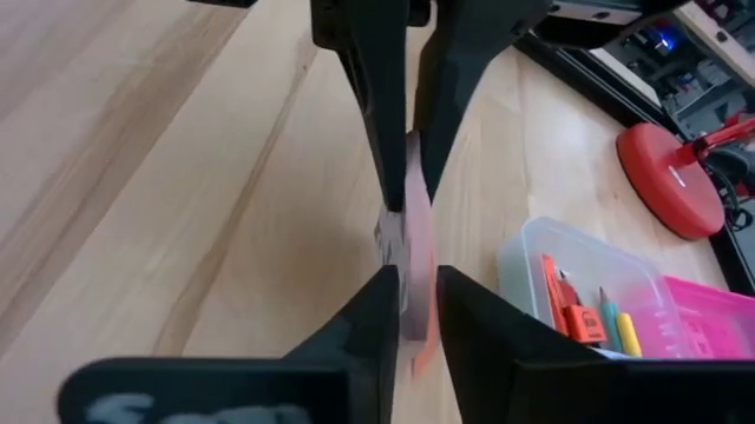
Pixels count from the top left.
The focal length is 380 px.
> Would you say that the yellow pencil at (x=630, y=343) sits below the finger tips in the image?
Yes.
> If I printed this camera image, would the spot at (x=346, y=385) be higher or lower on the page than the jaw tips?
In the camera image, the spot at (x=346, y=385) appears lower than the jaw tips.
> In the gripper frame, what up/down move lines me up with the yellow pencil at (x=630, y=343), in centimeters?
It's 11.2 cm down in the gripper's frame.
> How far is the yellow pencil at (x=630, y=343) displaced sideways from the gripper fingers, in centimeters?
Best guess: 15.3 cm right.
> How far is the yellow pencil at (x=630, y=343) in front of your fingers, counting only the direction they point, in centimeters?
It's 10.7 cm.
